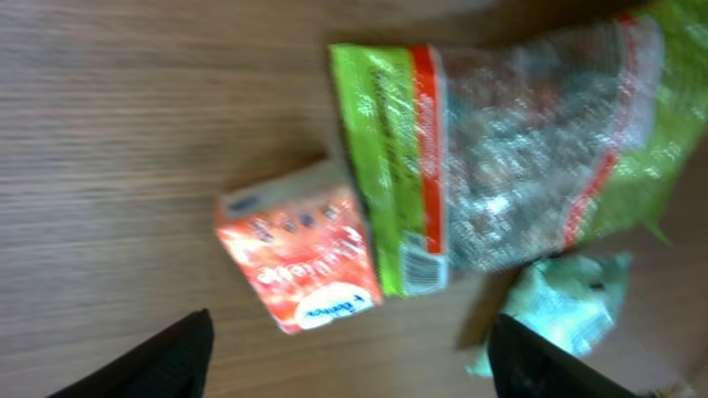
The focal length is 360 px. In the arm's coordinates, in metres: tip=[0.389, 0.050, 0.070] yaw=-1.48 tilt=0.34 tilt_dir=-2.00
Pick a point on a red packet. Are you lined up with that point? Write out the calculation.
Red packet: at (289, 220)
Spot straight below the gripper: (307, 206)
Error right in the picture ~ -0.008 m
Error up in the picture ~ -0.005 m
Picture right, in the arm's axes = (cos(yaw), sin(yaw)) = (cos(-1.48), sin(-1.48)) = (0.091, -0.996)
Picture up, in the arm's axes = (-sin(yaw), cos(yaw)) = (0.996, 0.091)
Move = error right * picture right + error up * picture up = -0.008 * (0.091, -0.996) + (-0.005) * (0.996, 0.091) = (-0.006, 0.008) m
Goal = tip + move = (0.389, 0.050) + (-0.006, 0.008) = (0.383, 0.058) m
Length of the move = sqrt((-0.006)**2 + 0.008**2) = 0.010 m
Lined up (within 0.02 m)? 0.010 < 0.02, so yes
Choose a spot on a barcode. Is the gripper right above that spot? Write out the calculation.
Barcode: at (424, 265)
Spot straight below the gripper: (307, 206)
Error right in the picture ~ 0.056 m
Error up in the picture ~ -0.046 m
Picture right, in the arm's axes = (cos(yaw), sin(yaw)) = (cos(-1.48), sin(-1.48)) = (0.091, -0.996)
Picture up, in the arm's axes = (-sin(yaw), cos(yaw)) = (0.996, 0.091)
Move = error right * picture right + error up * picture up = 0.056 * (0.091, -0.996) + (-0.046) * (0.996, 0.091) = (-0.041, -0.060) m
Goal = tip + move = (0.389, 0.050) + (-0.041, -0.060) = (0.348, -0.010) m
Length of the move = sqrt((-0.041)**2 + (-0.060)**2) = 0.073 m
Lined up (within 0.02 m)? 0.073 >= 0.02, so no
